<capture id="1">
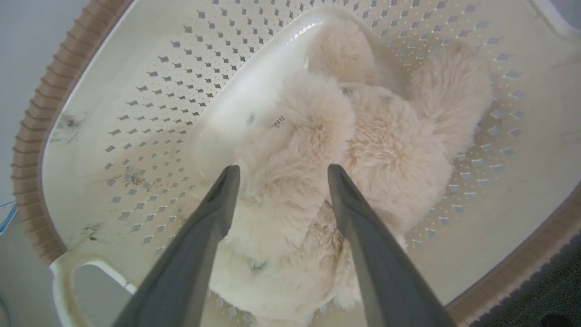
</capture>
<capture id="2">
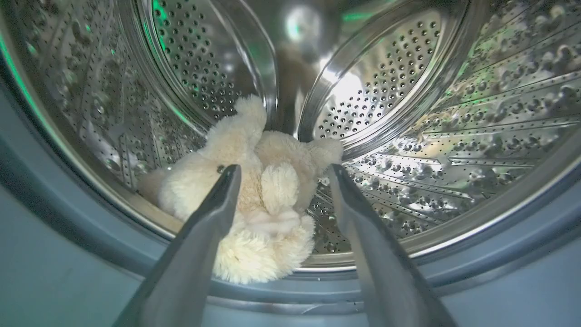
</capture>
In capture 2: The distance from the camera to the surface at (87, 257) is 10.7 centimeters.
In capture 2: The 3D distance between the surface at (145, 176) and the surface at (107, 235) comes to 5.9 centimeters.
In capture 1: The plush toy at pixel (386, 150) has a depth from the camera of 12.7 centimeters.
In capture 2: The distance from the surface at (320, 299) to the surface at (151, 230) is 13.9 centimeters.
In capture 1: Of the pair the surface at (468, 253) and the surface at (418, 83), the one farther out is the surface at (418, 83).
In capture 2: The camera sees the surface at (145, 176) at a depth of 17.2 centimeters.
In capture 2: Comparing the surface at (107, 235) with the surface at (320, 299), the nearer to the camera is the surface at (107, 235).
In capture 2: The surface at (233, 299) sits 16.2 centimeters from the camera.
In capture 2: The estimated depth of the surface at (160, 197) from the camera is 17.0 centimeters.
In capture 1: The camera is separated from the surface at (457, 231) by 14.1 centimeters.
